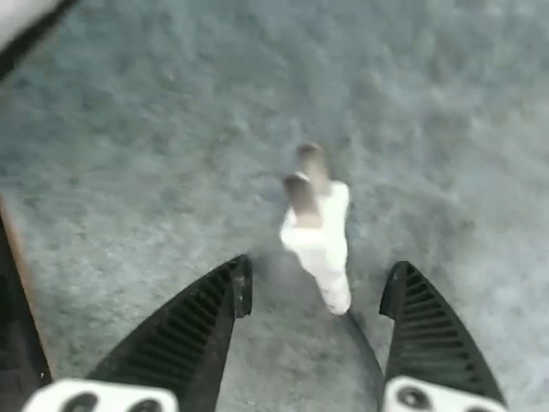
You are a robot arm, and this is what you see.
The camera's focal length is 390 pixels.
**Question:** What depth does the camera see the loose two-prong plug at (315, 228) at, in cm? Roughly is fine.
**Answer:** about 10 cm

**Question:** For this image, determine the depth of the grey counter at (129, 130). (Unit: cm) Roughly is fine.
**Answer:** about 10 cm

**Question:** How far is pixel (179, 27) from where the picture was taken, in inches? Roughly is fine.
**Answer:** about 4 in

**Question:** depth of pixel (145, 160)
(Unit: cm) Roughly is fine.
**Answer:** about 11 cm

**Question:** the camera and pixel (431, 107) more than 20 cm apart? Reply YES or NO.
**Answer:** NO

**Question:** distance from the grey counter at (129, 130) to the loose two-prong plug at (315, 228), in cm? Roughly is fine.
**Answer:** about 5 cm

